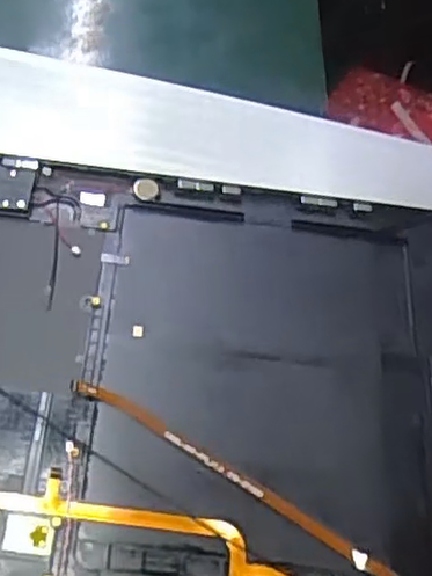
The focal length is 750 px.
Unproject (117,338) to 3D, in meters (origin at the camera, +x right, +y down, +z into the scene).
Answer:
(-0.035, 0.018, 0.269)

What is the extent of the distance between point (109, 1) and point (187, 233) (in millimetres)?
132

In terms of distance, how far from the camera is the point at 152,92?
0.299 metres

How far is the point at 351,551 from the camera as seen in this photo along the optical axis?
0.253 metres

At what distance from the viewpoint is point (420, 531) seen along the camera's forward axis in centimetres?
25.8

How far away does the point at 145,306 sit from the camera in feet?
0.907

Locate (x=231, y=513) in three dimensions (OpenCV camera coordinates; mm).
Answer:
(4, 72, 251)

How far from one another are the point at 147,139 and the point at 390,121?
0.449 m

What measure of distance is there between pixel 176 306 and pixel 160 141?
7.1cm

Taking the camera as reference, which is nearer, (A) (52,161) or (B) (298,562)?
(B) (298,562)

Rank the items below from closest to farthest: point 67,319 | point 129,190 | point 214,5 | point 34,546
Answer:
1. point 34,546
2. point 67,319
3. point 129,190
4. point 214,5

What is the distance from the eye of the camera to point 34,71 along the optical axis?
290 millimetres

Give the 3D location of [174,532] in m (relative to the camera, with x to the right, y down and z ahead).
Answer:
(-0.014, 0.076, 0.246)

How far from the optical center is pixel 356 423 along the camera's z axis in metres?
0.266

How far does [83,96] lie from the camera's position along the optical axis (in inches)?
11.53

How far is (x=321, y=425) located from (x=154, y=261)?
0.274 feet

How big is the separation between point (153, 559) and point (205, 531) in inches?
0.73

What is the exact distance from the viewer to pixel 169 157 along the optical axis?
303 millimetres

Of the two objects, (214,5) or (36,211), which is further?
(214,5)

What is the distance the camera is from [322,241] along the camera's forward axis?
0.985 ft

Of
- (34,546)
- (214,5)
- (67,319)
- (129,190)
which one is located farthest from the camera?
(214,5)

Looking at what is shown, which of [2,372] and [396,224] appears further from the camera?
[396,224]

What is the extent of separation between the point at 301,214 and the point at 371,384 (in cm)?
7.1
